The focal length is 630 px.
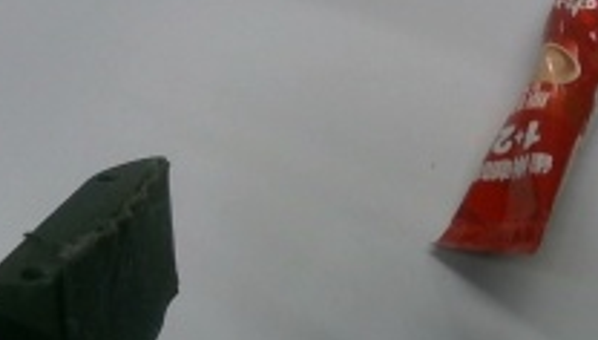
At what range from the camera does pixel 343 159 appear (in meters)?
0.159

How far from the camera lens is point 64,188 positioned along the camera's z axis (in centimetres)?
16.1

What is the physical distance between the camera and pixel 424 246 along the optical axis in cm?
14.4

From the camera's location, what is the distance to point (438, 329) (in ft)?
0.437

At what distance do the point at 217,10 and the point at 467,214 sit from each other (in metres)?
0.102

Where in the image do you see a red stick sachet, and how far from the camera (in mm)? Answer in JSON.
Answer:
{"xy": [562, 79], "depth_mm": 143}

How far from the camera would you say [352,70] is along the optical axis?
6.88 inches

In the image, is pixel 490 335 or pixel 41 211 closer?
pixel 490 335

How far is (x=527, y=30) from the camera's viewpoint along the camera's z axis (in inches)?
7.04

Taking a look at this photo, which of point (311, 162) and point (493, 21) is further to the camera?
point (493, 21)

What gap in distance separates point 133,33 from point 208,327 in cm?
9.6

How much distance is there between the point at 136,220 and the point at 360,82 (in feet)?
0.338

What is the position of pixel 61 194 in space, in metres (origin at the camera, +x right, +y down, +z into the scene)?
(-0.059, 0.006, 0.160)

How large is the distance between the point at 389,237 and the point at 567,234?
0.136 feet

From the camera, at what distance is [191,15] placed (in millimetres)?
192

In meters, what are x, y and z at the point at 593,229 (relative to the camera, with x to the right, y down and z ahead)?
(0.069, 0.014, 0.143)

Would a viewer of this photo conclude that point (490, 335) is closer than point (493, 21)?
Yes

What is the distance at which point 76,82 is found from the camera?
0.180 m
